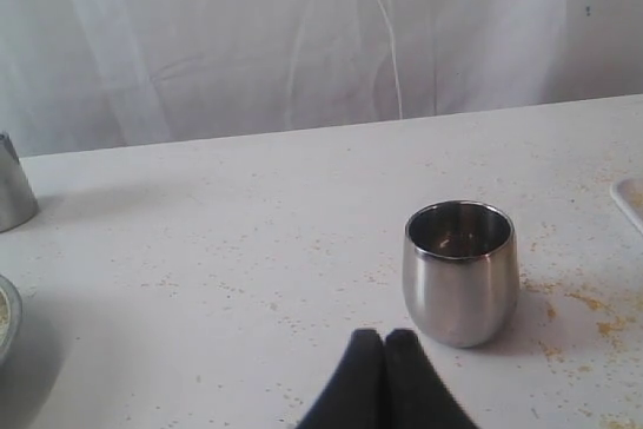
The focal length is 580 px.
Prompt: Should the small steel cup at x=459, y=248 be moved right or left so that it lands in the horizontal middle of the photo? Return JSON.
Response: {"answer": "left"}

Prompt: Looking at the gripper camera image, is the small steel cup narrower than 16 cm? Return JSON.
Response: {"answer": true}

